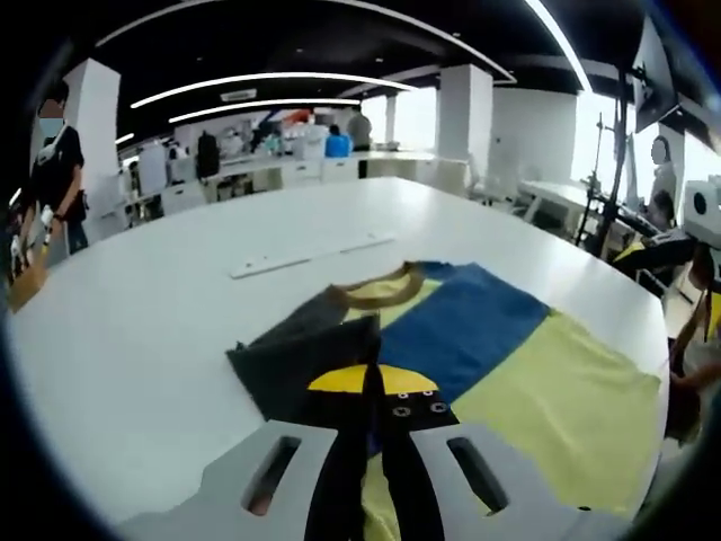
From this vantage point, how far off is the spot at pixel (x=426, y=148) in feet? A rough figure will do.
Answer:
15
What distance is the spot at pixel (x=489, y=194) from the camera at in feet? A rough figure will do.
Answer:
10
Estimate depth: the spot at pixel (x=296, y=178). Use feet. A rough figure will do.
Answer:
7
In three-dimensional space, how far apart are the spot at pixel (x=426, y=148) and the spot at pixel (x=489, y=194) in feet? A rough figure will do.
Answer:
8
